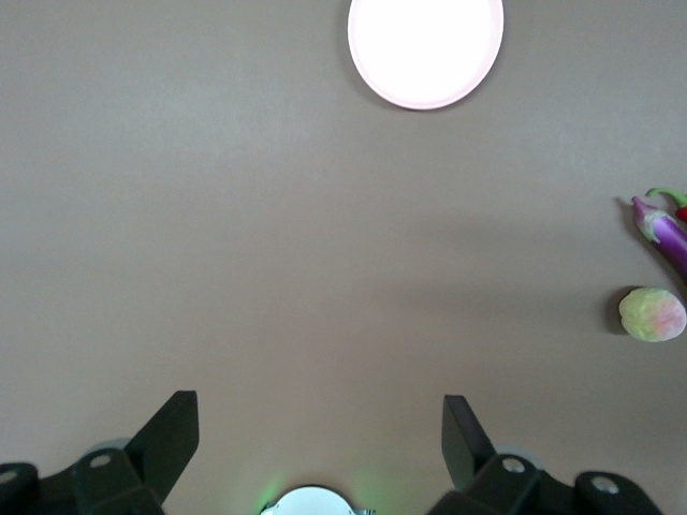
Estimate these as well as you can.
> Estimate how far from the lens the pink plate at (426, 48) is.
0.547 m
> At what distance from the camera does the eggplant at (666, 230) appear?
0.562 m
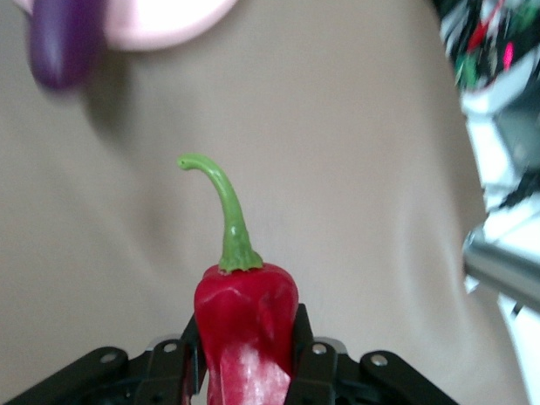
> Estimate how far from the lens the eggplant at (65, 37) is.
0.202 m
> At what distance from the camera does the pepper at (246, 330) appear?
0.117 m
